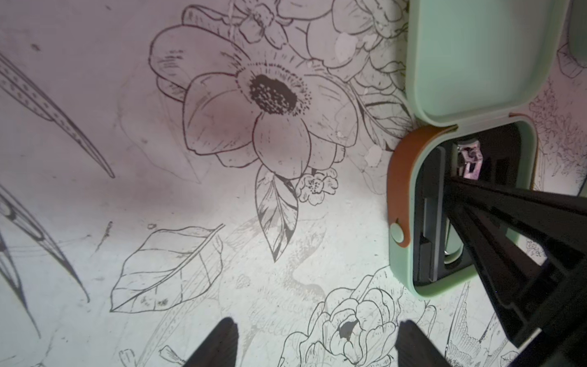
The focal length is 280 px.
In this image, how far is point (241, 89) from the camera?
4.92 inches

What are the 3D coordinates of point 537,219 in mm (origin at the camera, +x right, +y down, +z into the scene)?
(115, 16, 120)

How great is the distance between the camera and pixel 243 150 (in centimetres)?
13.3

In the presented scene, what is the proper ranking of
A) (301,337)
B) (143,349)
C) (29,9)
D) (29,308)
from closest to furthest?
(29,9)
(29,308)
(143,349)
(301,337)

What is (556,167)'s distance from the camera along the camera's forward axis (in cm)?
21.5

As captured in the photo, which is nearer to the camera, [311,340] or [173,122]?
[173,122]

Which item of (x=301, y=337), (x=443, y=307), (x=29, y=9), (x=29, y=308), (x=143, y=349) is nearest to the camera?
(x=29, y=9)

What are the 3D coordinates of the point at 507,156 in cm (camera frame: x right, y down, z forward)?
(14.6, -1.7, 17.5)

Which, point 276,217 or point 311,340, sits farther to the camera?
point 311,340

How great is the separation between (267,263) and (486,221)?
4.89 inches

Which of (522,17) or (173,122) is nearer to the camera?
(173,122)

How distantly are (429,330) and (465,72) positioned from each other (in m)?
0.19

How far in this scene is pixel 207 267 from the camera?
14.5 cm

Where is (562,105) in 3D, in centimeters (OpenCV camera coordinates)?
(20.8, -5.7, 19.4)

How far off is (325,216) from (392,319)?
106 millimetres

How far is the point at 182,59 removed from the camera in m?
0.12

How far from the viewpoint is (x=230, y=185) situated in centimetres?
13.6

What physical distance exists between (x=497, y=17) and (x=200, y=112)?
16.6 cm

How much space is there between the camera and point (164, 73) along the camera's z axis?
0.376 ft

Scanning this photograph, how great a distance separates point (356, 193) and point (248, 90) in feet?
0.26

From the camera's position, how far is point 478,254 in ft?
0.47

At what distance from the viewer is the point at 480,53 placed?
5.70 inches

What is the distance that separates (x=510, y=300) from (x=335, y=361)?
120 millimetres
